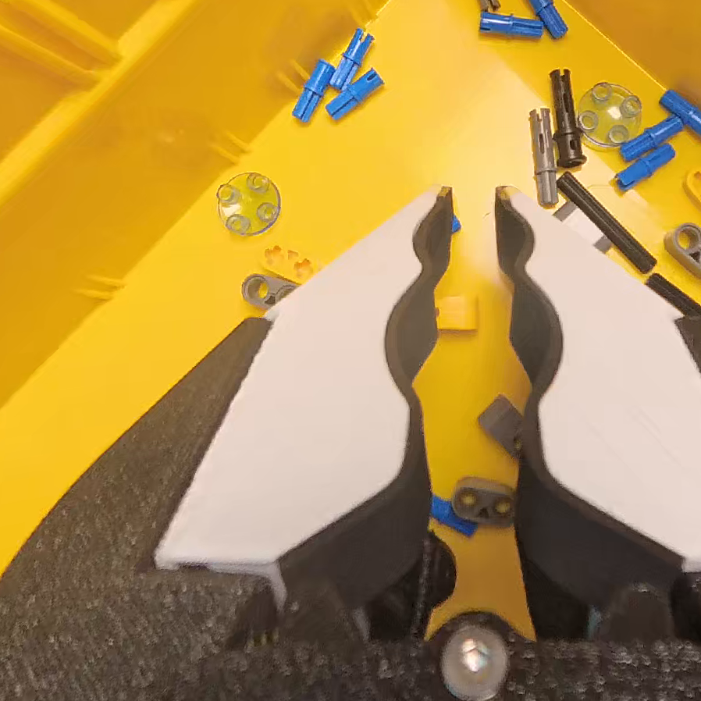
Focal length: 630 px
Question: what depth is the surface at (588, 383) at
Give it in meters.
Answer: 0.081 m

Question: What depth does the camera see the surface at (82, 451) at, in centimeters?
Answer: 17.7 cm

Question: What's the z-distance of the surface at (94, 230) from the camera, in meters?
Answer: 0.149 m

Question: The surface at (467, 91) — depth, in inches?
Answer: 5.8 in

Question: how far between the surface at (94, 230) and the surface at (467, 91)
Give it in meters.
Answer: 0.091 m

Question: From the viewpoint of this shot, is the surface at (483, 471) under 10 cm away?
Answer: no

